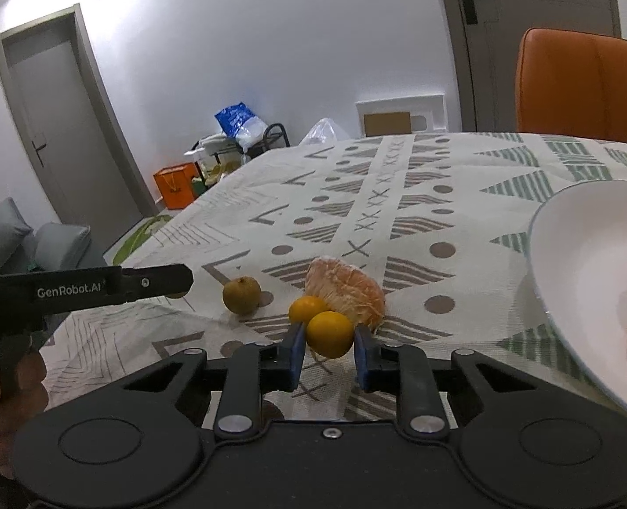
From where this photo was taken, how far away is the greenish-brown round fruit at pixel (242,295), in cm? 22.4 cm.
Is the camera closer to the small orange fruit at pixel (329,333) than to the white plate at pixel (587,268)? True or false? True.
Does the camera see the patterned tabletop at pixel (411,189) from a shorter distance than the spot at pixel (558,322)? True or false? False.
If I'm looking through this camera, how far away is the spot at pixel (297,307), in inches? 7.8 in.
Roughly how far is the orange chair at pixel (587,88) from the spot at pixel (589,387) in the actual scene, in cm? 65.4 cm.
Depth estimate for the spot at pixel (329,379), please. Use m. 0.172 m.
